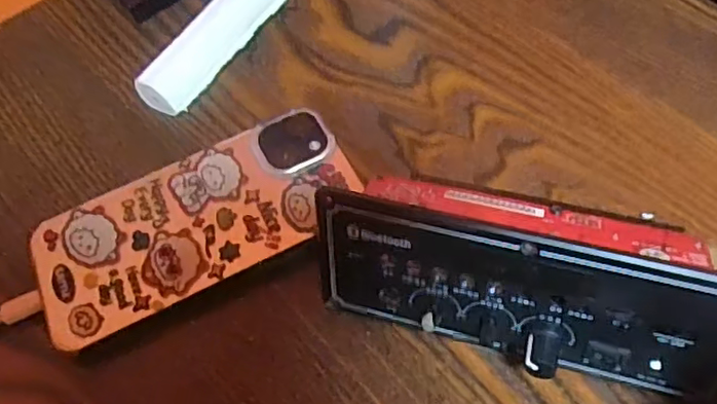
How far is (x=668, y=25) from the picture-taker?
1.101ft

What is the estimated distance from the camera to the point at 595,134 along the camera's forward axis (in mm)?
308

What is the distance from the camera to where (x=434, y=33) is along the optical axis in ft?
1.145

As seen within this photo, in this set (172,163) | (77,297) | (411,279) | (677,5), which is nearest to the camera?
(411,279)

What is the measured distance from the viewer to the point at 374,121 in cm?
32.0

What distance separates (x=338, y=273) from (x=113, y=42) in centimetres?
20.3

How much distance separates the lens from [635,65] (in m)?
0.326

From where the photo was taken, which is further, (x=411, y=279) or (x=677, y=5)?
(x=677, y=5)

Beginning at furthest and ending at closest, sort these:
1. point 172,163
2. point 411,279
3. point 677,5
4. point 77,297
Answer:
point 677,5 → point 172,163 → point 77,297 → point 411,279

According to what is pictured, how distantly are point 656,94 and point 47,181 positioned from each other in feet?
0.977

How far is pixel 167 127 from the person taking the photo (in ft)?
1.068

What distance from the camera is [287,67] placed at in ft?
1.125

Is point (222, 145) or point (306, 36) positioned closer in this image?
point (222, 145)

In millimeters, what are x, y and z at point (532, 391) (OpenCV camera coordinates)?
(66, 72, 247)

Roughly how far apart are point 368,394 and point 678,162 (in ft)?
0.573

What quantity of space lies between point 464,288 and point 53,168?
207 millimetres

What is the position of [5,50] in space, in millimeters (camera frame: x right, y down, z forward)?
(-194, -83, 356)

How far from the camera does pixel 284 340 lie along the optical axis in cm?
26.9

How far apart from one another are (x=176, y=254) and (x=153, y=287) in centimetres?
1.7

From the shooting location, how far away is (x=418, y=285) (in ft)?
0.796

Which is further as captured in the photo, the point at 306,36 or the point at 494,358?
the point at 306,36

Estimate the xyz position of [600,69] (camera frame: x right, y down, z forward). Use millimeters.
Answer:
(123, -67, 327)

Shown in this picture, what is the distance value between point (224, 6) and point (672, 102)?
0.232 m
